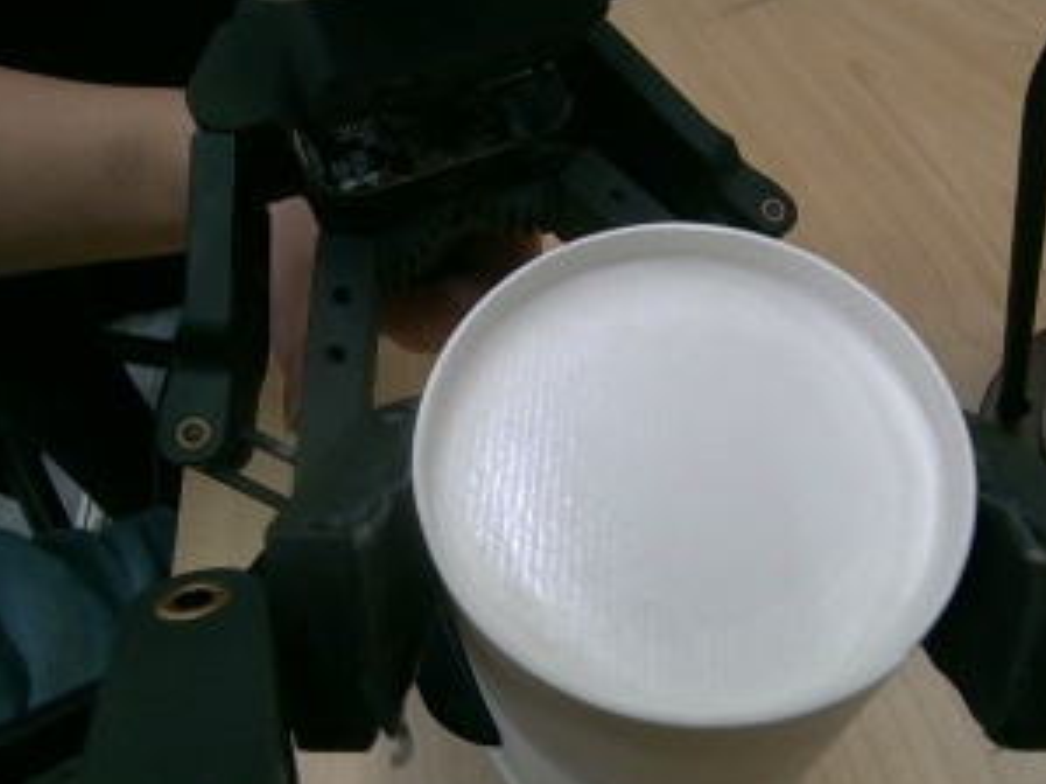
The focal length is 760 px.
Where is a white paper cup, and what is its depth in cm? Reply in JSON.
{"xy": [697, 488], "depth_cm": 7.6}
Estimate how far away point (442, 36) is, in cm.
10.7
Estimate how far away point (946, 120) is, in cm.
31.8
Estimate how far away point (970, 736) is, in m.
0.19
